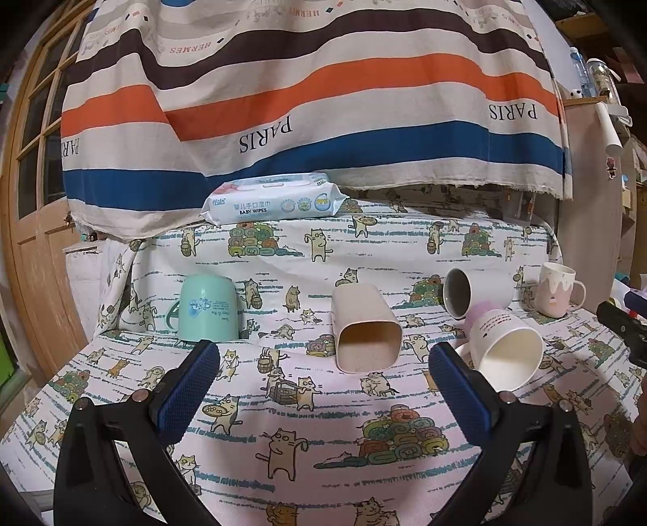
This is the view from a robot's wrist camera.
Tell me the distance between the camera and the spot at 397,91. 0.333 metres
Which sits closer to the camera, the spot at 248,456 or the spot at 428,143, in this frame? The spot at 248,456
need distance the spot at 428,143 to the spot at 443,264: 0.216 metres
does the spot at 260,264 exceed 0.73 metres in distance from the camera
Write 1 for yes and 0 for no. 0
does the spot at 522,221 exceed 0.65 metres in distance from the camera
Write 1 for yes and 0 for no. 0
